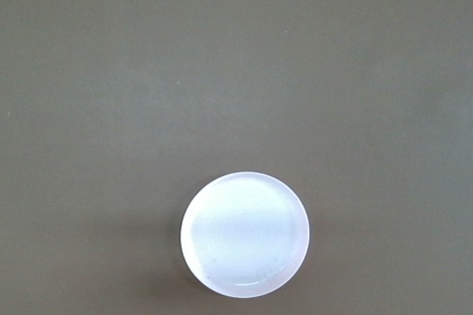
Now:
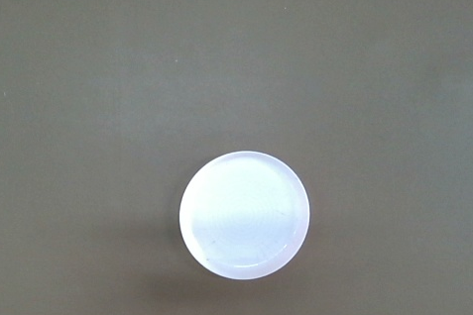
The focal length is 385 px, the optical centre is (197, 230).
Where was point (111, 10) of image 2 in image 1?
[114, 32]
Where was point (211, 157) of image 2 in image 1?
[213, 176]
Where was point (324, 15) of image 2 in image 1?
[325, 38]
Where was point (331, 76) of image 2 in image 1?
[331, 98]
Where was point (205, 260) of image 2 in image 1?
[206, 278]
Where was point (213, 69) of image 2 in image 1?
[215, 91]
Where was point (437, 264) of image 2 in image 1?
[435, 283]
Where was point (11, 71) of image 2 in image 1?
[15, 91]
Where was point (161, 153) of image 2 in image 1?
[162, 172]
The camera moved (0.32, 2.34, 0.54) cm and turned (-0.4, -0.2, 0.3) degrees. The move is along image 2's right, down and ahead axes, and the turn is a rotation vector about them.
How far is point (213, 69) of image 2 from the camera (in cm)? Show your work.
In image 1: (215, 91)
Lens distortion: small
With the camera's turn undone = (215, 91) rotated by (0.4, 0.2, -0.3) degrees = (216, 88)
Shift in y = 88 - 69 = 19 px
Pixels from centre = 88 - 230 = -142 px
Depth = (focal length * move down - pixels from centre * move ahead) / shift = (385 * 2.34 - (-142) * 0.54) / 19 = (900.9 - (-76.68)) / 19 = 977.58 / 19 = 51.5 cm
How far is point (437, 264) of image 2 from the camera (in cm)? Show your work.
In image 1: (435, 283)
Lens distortion: small
With the camera's turn undone = (435, 283) rotated by (0.4, 0.2, -0.3) degrees = (437, 279)
Shift in y = 279 - 264 = 15 px
Pixels from centre = 279 - 230 = 49 px
Depth = (focal length * move down - pixels from centre * move ahead) / shift = (385 * 2.34 - 49 * 0.54) / 15 = (900.9 - 26.46) / 15 = 874.44 / 15 = 58.3 cm
